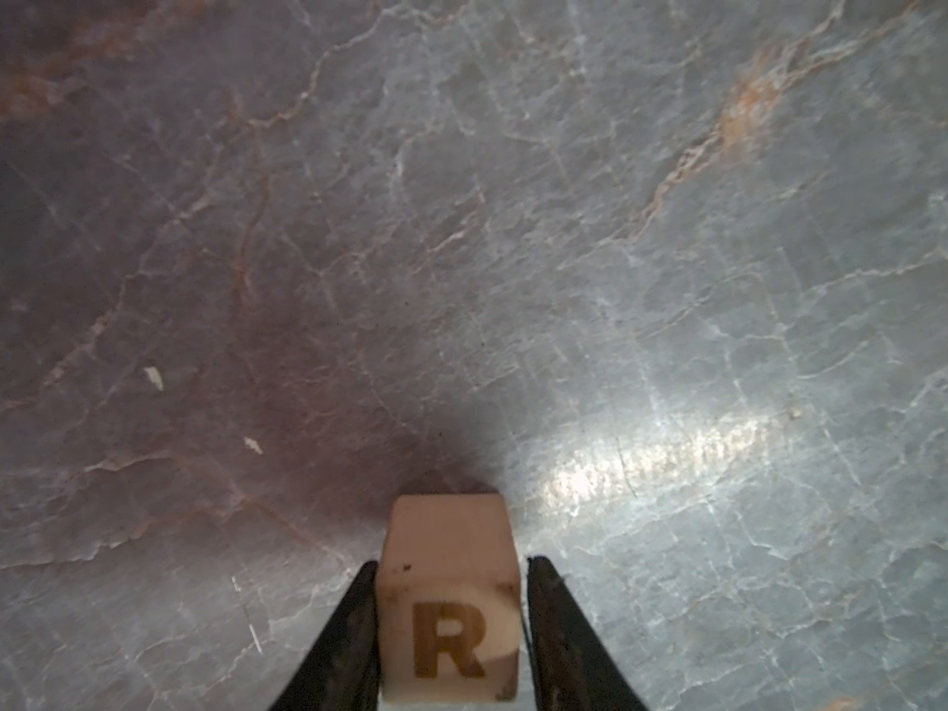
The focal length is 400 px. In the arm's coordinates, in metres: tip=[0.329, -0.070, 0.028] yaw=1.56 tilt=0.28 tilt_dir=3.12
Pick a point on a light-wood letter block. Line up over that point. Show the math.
Light-wood letter block: at (450, 566)
Where the gripper would land: (456, 578)
Offset right in the picture: about -0.002 m
Offset up in the picture: about 0.012 m
Picture right, in the arm's axes = (cos(yaw), sin(yaw)) = (cos(1.56), sin(1.56)) = (0.011, 1.000)
Picture up, in the arm's axes = (-sin(yaw), cos(yaw)) = (-1.000, 0.011)
Move = offset right * picture right + offset up * picture up = -0.002 * (0.011, 1.000) + 0.012 * (-1.000, 0.011) = (-0.012, -0.002) m
Goal = tip + move = (0.329, -0.070) + (-0.012, -0.002) = (0.317, -0.072) m
Distance to move = sqrt((-0.012)^2 + (-0.002)^2) = 0.012 m
Already lined up (within 0.02 m)? 0.012 < 0.02, so yes
